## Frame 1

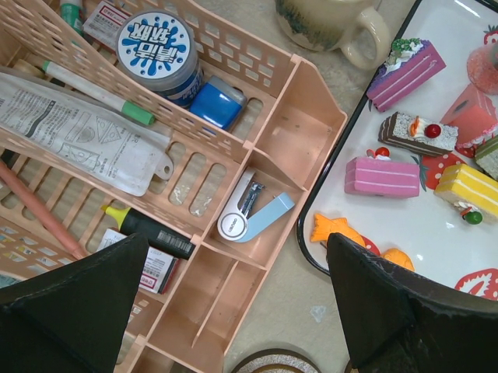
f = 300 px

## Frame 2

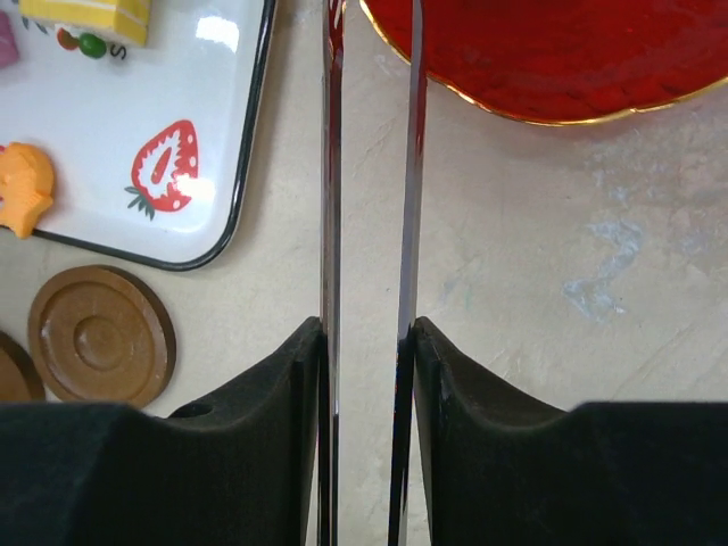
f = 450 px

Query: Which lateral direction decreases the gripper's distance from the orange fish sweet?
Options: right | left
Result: left
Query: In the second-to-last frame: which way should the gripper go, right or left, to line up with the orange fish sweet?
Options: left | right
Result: right
